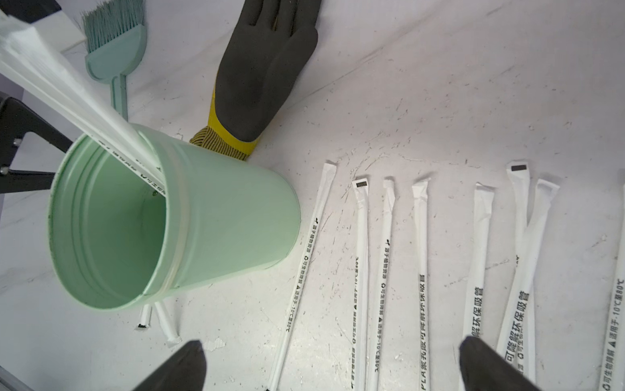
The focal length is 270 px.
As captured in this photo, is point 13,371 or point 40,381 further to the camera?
point 13,371

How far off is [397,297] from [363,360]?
63 millimetres

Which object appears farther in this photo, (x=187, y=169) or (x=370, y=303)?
(x=370, y=303)

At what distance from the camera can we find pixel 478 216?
21.9 centimetres

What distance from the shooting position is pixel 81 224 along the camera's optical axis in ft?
0.643

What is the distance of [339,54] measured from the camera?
285mm

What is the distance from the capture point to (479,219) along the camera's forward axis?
0.218 meters

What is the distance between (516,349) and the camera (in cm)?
19.8

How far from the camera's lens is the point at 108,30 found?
42.4cm

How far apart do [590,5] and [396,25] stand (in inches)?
6.01

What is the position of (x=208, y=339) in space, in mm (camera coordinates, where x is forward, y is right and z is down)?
(317, -118, 155)

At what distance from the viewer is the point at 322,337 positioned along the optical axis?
265 mm

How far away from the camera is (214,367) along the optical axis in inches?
12.20

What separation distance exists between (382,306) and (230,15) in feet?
1.189

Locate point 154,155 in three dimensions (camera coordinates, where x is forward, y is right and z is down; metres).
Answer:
(0.164, -0.091, -0.021)

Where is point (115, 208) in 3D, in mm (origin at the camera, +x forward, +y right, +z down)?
(215, -149, 10)

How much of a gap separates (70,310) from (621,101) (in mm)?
670

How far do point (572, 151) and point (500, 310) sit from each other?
130 mm

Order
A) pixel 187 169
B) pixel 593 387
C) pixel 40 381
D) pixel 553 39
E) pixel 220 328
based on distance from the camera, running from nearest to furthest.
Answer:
1. pixel 187 169
2. pixel 593 387
3. pixel 553 39
4. pixel 220 328
5. pixel 40 381

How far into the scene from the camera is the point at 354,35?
281mm

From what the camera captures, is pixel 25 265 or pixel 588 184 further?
pixel 25 265

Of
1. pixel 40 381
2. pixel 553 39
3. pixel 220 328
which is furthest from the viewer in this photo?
pixel 40 381

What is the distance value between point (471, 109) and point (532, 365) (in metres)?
0.198
